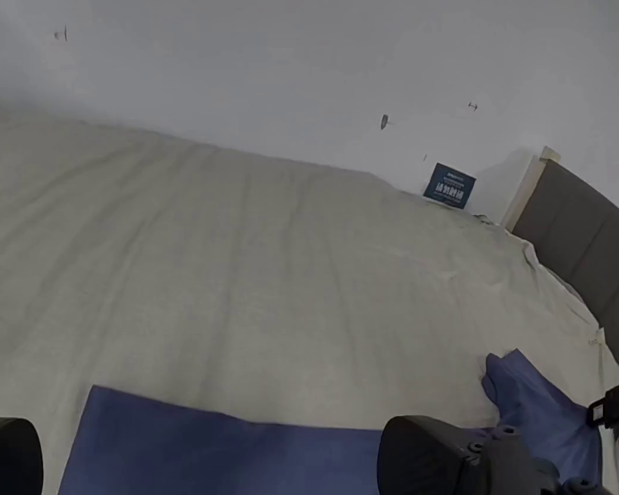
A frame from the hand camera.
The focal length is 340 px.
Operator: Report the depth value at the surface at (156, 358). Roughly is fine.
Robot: 27 cm.
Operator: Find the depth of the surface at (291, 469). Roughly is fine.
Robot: 24 cm.
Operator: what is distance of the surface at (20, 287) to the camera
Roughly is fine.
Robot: 26 cm.
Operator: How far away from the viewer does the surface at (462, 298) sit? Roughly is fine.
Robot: 57 cm.
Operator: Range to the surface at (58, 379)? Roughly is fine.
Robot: 21 cm.
